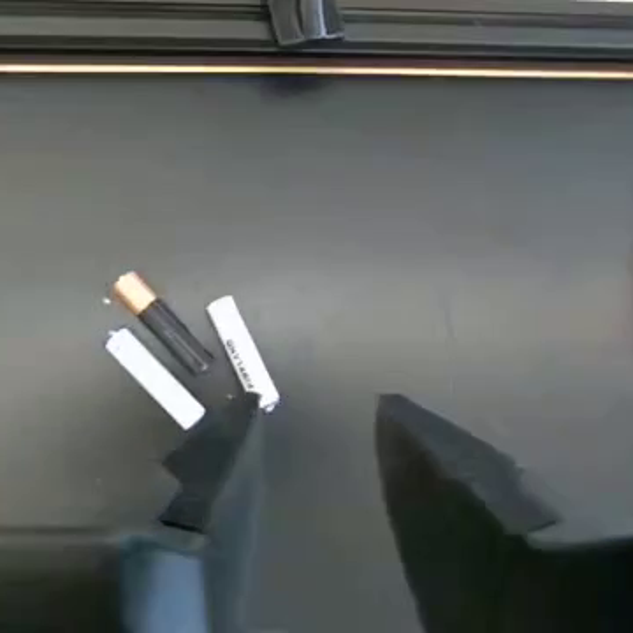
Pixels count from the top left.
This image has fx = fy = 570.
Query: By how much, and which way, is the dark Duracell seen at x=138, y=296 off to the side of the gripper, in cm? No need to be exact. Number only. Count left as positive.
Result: 6
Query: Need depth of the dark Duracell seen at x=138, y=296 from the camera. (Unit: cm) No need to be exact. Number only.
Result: 21
